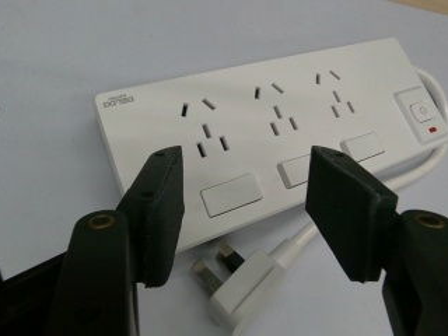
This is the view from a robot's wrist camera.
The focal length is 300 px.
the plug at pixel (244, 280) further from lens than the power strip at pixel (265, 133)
no
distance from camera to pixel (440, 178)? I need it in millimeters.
219 mm
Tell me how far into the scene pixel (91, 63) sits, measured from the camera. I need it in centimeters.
17.8 cm
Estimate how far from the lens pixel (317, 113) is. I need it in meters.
0.177 m
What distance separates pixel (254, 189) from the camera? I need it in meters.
0.152 m
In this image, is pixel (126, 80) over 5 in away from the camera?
yes
